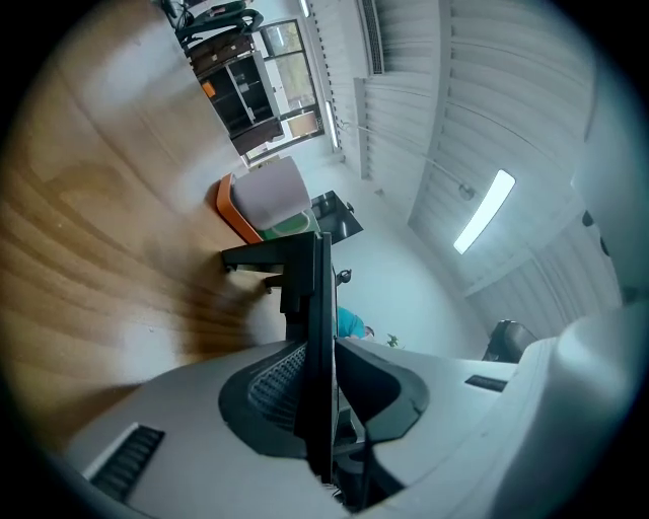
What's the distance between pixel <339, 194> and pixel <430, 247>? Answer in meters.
2.74 metres
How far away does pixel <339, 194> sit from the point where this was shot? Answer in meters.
4.14 metres
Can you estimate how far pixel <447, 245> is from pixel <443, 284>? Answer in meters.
0.77 metres
